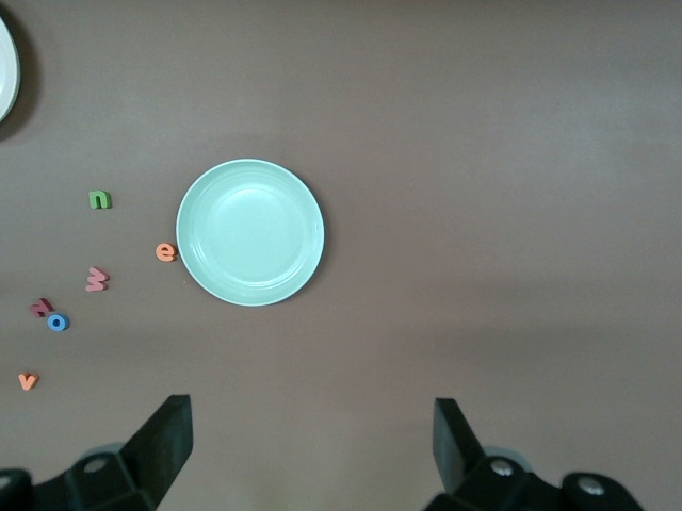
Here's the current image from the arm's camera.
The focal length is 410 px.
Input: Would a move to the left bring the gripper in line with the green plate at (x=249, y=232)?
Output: Yes
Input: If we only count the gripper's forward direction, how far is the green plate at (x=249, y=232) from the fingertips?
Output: Approximately 42.0 centimeters
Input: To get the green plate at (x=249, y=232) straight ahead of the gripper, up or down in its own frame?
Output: Up
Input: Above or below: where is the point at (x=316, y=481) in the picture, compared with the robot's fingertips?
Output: Below
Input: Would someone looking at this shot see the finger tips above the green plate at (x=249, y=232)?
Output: No
